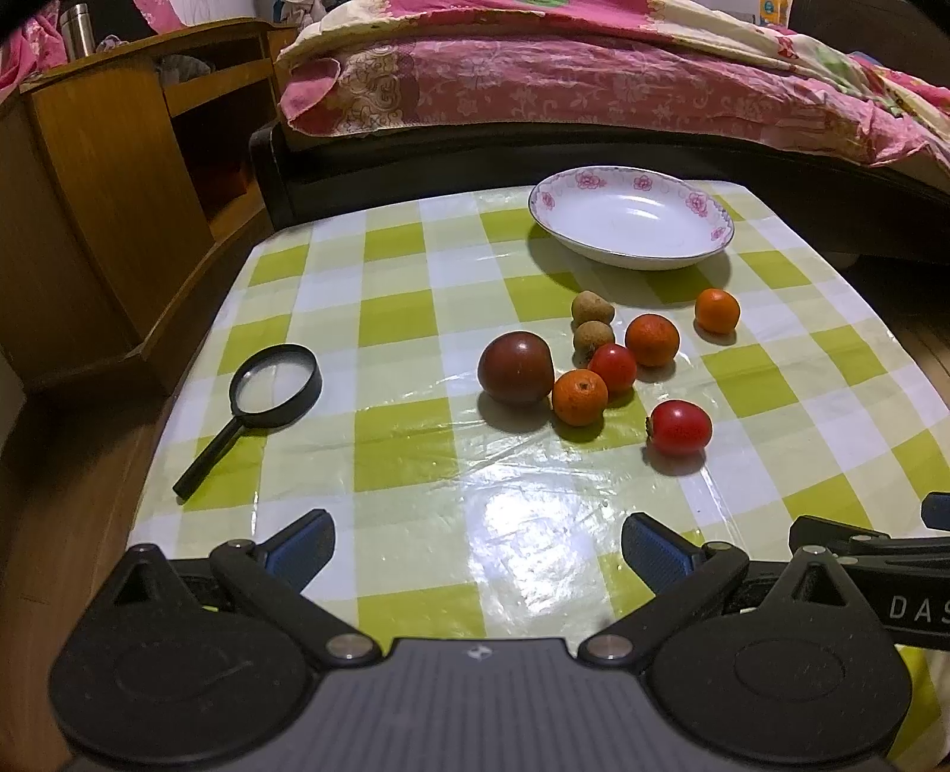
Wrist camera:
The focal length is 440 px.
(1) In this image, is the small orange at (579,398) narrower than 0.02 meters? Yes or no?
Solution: no
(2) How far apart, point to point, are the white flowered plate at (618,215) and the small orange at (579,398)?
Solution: 0.248 meters
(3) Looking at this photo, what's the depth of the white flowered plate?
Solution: 0.377 meters
